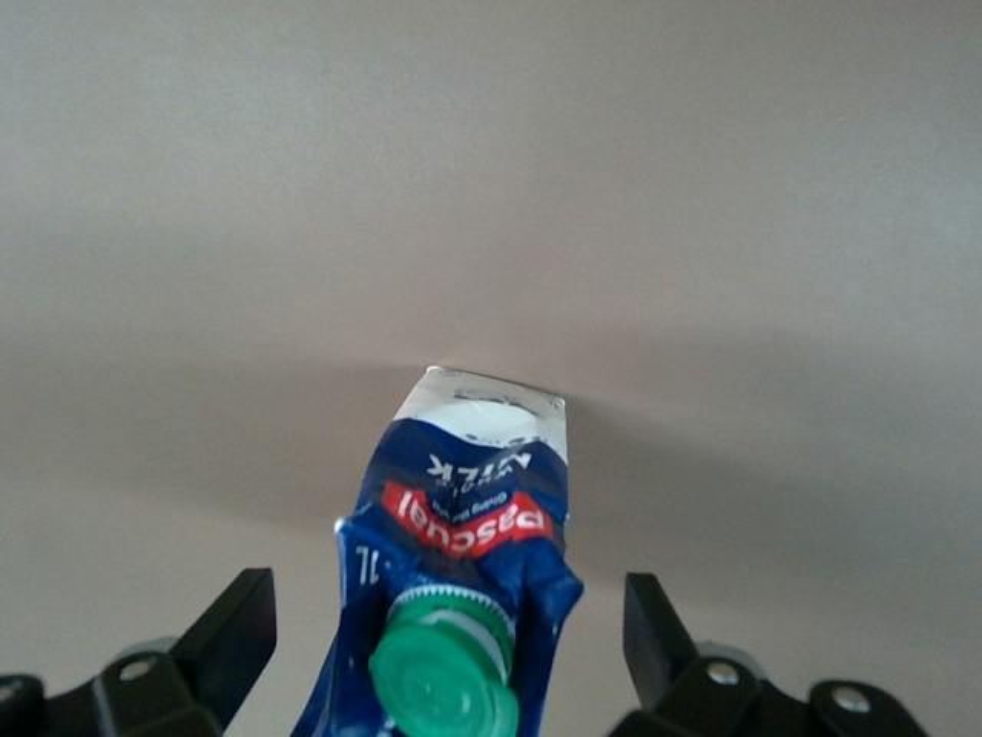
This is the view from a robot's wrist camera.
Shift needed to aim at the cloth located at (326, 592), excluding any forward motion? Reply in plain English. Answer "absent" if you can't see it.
absent
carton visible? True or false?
True.
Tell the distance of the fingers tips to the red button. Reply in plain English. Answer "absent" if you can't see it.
absent
